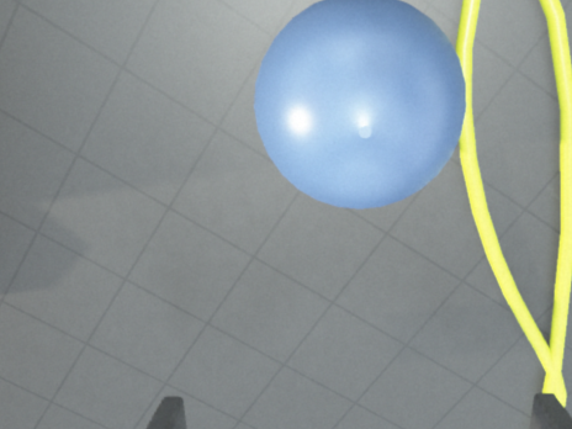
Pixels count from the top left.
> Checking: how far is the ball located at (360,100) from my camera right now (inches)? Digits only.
3.9
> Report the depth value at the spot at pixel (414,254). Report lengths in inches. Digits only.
6.2
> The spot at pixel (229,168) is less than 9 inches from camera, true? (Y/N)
Y
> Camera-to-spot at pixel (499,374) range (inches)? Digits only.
6.7
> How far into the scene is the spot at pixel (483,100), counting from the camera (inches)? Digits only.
5.5
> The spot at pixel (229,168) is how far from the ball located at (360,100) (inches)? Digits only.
2.3
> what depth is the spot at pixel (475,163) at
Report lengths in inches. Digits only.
5.6
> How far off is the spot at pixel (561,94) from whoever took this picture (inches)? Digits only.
5.3
